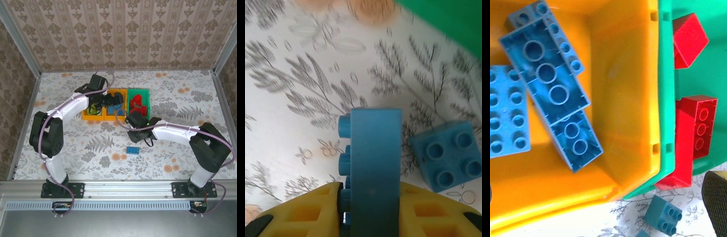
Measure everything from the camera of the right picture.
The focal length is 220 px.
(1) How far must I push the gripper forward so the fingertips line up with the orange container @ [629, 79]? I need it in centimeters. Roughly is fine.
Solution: 8 cm
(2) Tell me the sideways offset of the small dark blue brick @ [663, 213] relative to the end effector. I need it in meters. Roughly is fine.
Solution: right by 0.08 m
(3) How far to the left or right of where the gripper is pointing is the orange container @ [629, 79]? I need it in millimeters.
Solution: right by 26 mm
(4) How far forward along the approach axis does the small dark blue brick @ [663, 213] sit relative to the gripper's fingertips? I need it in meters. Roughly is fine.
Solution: 0.09 m
